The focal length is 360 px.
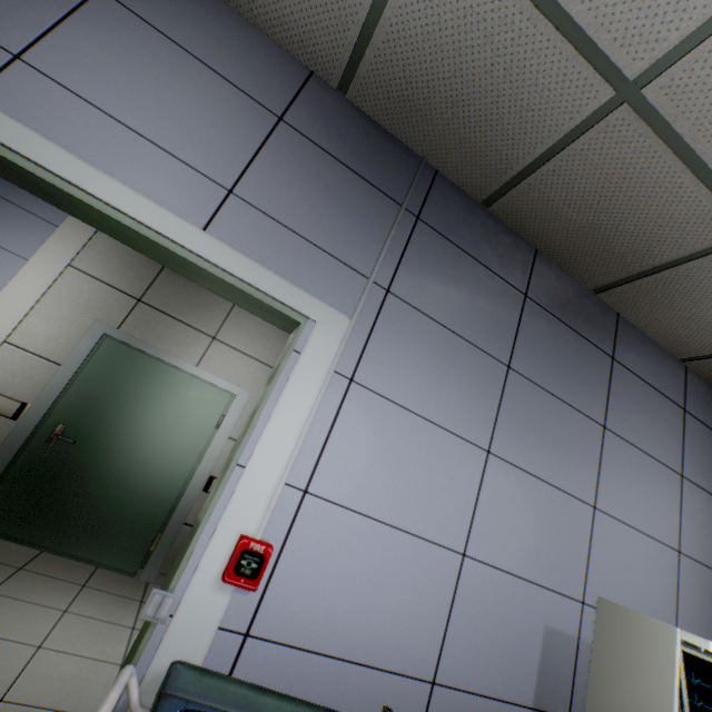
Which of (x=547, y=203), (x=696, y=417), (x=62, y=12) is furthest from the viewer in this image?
(x=696, y=417)

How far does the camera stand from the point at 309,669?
127 cm

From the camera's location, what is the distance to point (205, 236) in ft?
4.62

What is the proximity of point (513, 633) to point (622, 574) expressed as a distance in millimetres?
855

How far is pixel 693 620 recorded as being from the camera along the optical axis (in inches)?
85.5

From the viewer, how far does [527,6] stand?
1312 millimetres

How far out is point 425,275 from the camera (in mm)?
1847

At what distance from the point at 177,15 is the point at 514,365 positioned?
2.31 m

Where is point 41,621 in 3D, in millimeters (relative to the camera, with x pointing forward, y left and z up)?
(2441, 2155, -1820)

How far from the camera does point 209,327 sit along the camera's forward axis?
14.5ft

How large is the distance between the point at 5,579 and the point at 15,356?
206 cm

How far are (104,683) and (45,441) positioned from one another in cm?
242

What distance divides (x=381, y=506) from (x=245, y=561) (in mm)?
566

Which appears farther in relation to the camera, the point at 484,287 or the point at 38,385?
the point at 38,385

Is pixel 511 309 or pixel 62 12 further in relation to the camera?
pixel 511 309

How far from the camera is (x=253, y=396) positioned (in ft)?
14.7

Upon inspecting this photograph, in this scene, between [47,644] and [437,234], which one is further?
[47,644]

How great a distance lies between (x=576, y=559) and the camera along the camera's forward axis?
6.19ft

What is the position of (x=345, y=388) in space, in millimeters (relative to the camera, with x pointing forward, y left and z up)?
(1540, 46, -142)

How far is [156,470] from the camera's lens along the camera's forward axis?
12.8 ft

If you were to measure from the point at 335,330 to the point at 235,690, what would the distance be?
1.24 meters

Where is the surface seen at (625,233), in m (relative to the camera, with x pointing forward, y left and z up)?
(1.95, -1.48, 0.67)

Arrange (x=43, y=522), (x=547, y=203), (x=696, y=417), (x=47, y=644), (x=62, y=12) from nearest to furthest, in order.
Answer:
(x=62, y=12) → (x=547, y=203) → (x=47, y=644) → (x=696, y=417) → (x=43, y=522)
